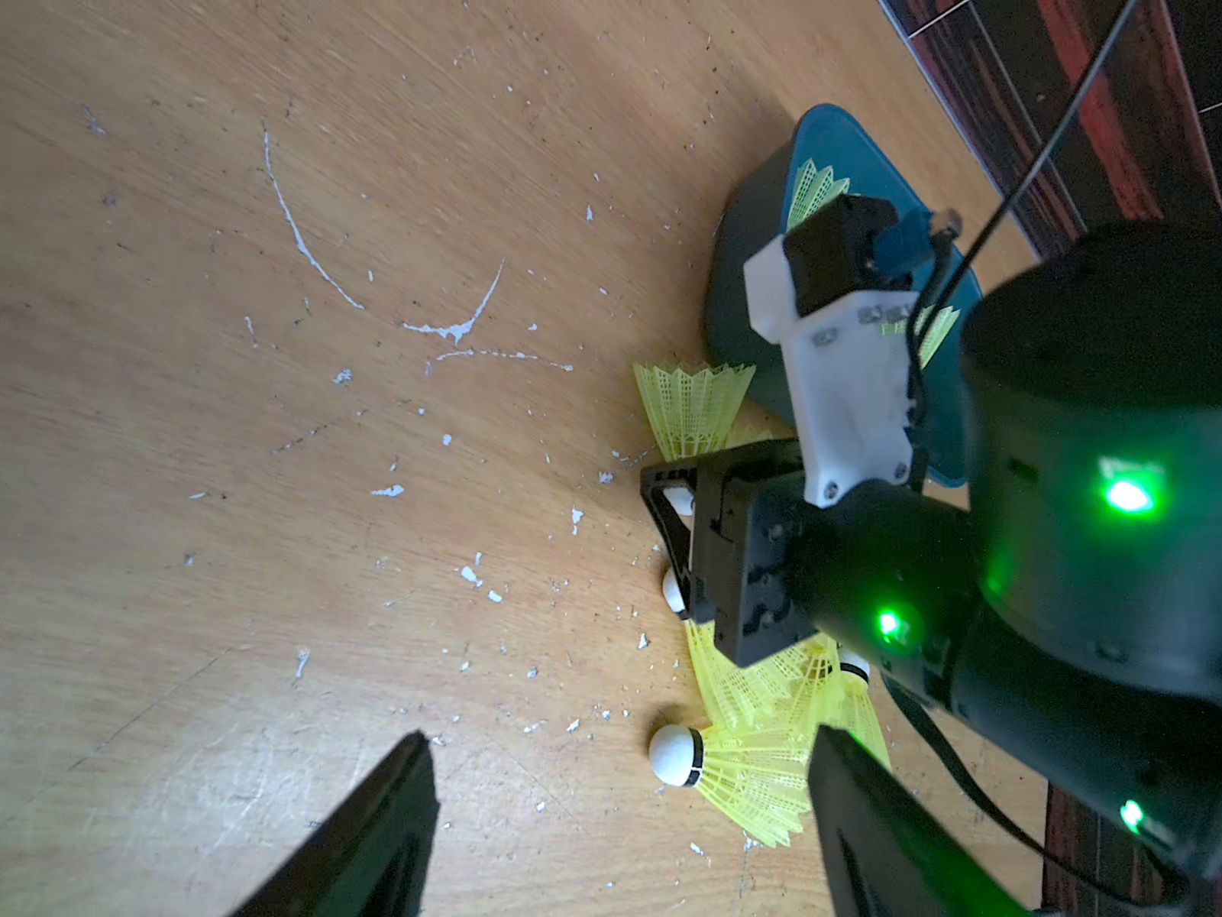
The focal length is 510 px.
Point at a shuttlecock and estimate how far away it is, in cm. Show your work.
Position in the image: (743, 769)
Opposite edges: (713, 804), (760, 729)
Size in the image = √((760 − 713)² + (804 − 729)²) = 89 px
Actual size ≈ 4.9 cm
Depth = focal length × actual size ÷ size in the image = 510 × 4.9 ÷ 89 = 28.1 cm
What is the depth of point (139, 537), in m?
0.170
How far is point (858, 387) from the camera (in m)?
0.170
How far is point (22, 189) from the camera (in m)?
0.159
